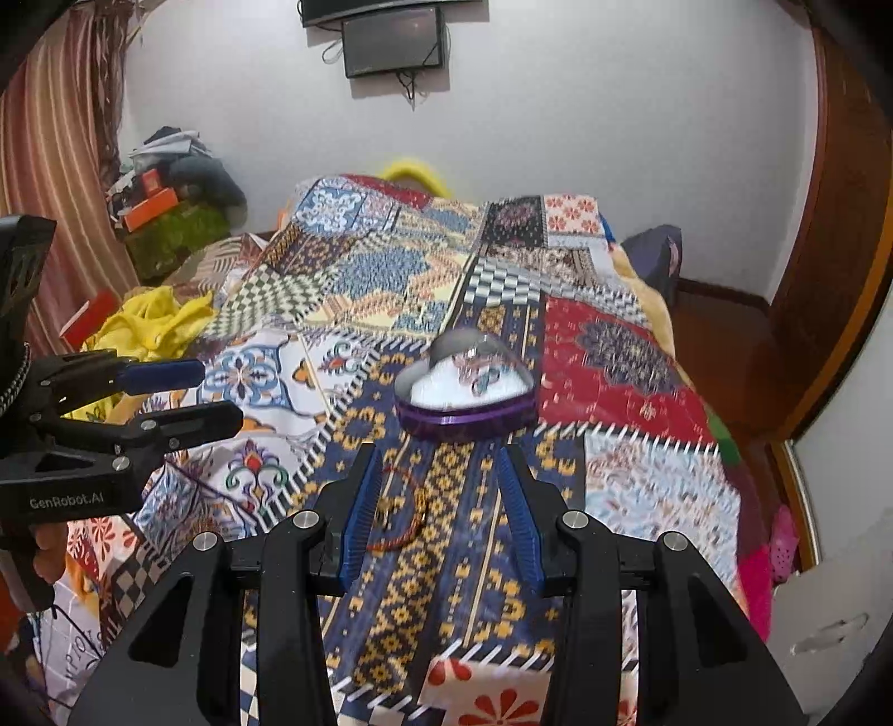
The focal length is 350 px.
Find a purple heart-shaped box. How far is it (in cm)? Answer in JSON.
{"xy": [497, 419], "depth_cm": 22.5}
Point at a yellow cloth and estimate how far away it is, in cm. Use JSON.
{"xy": [150, 329], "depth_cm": 51.8}
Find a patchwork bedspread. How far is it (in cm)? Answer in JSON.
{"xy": [438, 636], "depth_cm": 13.5}
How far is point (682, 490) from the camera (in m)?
0.169
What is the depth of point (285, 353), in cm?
32.5
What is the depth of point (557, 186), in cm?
125.0
